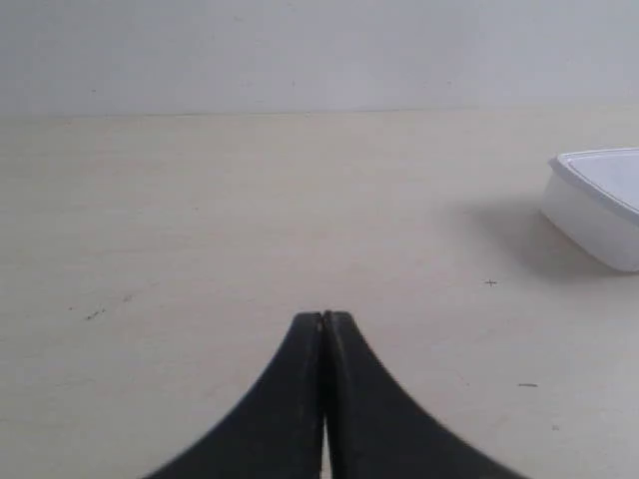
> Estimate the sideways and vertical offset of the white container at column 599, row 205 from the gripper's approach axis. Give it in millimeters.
Right 257 millimeters, down 77 millimeters.
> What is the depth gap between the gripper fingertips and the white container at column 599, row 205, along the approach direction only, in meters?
About 0.330 meters.
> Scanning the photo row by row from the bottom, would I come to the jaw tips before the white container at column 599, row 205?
Yes.
